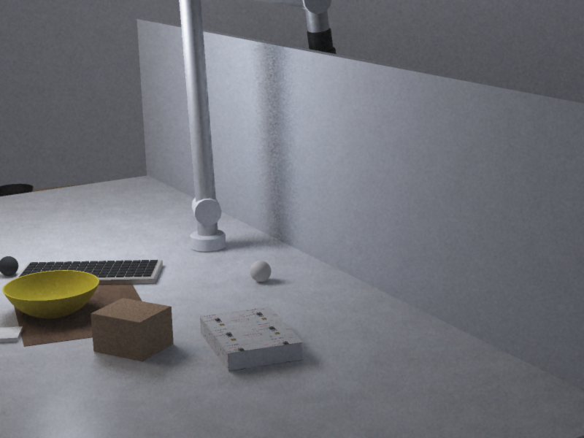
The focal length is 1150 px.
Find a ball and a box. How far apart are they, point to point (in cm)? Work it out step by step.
Ball: pixel (260, 271), depth ≈ 238.8 cm
Box: pixel (132, 329), depth ≈ 199.7 cm
Offset across the image ≈ 22.7 cm
Depth offset = 238.8 - 199.7 = 39.1 cm
Total distance = √(offset across the image² + depth offset²) = √(22.7² + 39.1²) = 45.2 cm
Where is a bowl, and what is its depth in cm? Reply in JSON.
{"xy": [51, 290], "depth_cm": 233.0}
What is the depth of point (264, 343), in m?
1.980
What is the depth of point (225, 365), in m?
1.963
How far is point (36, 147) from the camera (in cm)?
517.1
